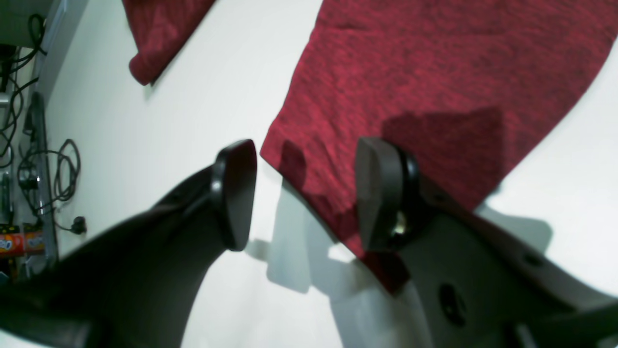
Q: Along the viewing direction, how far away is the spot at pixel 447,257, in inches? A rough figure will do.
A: 3 in
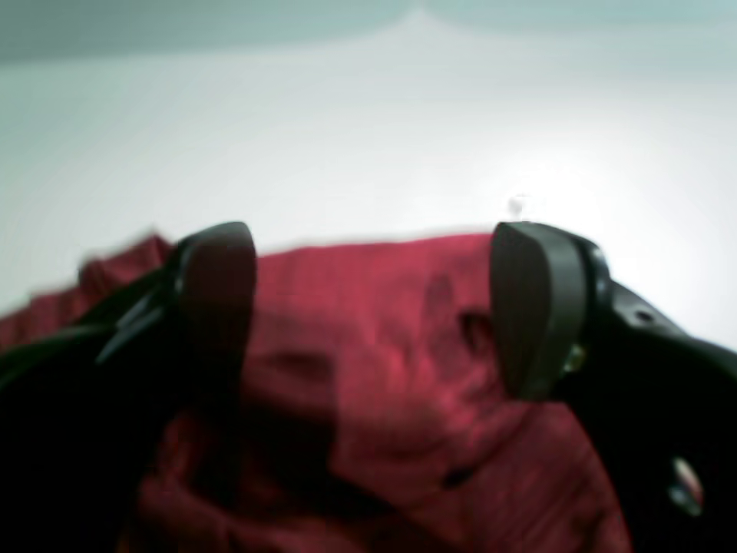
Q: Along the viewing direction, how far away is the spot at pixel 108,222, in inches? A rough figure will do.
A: 8 in
